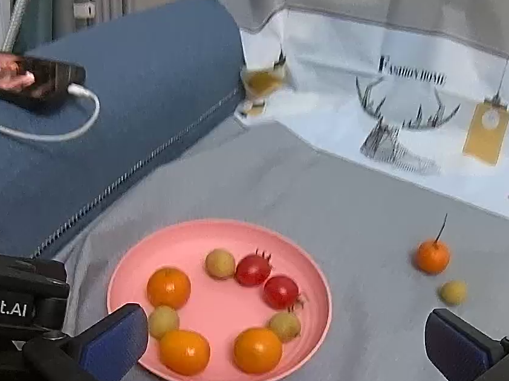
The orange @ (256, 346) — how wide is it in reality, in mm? 39 millimetres
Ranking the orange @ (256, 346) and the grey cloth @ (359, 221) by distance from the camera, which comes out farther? the grey cloth
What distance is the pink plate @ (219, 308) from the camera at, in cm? 40.9 centimetres
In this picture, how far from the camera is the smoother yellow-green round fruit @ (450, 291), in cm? 44.9 centimetres
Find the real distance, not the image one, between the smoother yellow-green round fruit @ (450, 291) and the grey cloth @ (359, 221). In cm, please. 14.8 centimetres
